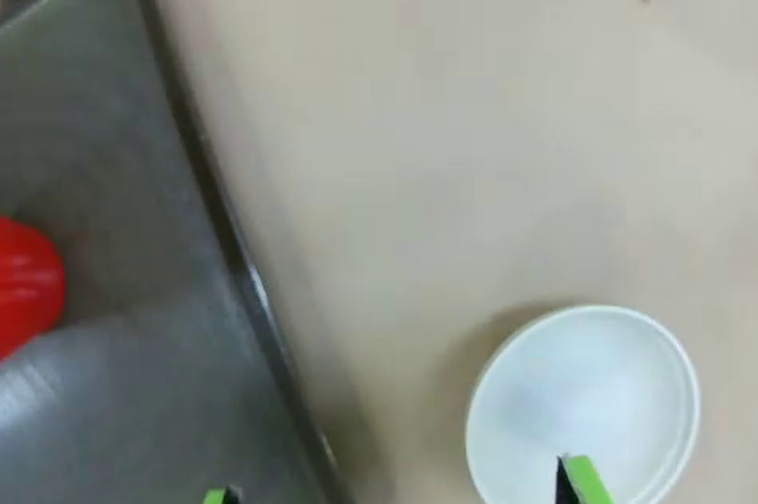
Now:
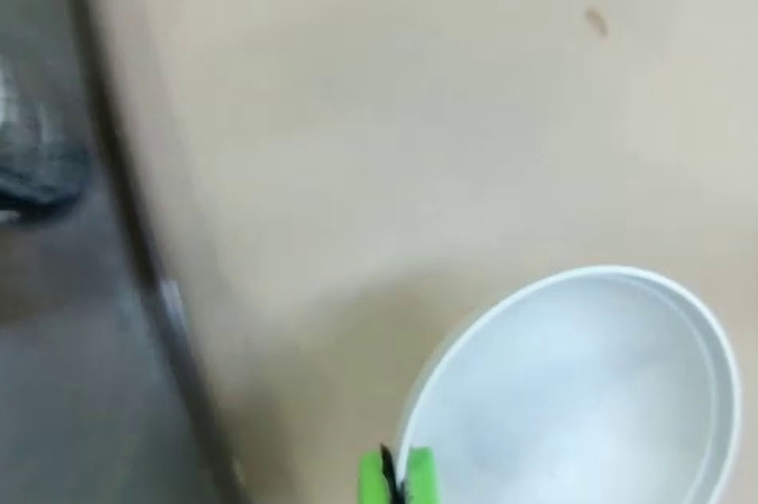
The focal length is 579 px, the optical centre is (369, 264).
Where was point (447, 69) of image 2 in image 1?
[501, 51]
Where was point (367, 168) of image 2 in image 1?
[433, 151]
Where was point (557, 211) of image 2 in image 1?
[619, 179]
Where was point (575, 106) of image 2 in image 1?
[628, 75]
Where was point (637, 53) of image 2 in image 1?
[686, 18]
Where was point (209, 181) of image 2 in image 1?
[287, 174]
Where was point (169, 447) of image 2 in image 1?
[263, 421]
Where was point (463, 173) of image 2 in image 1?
[525, 148]
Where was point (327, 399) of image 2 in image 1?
[409, 370]
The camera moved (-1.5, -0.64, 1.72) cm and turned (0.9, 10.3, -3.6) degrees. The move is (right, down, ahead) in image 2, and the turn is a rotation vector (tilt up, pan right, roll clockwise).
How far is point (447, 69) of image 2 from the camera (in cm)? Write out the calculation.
In image 1: (501, 51)
Lens distortion: too large to triangulate
Depth ≈ 26.8 cm
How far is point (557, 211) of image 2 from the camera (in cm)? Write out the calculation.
In image 1: (619, 179)
Lens distortion: too large to triangulate
Depth ≈ 28.2 cm
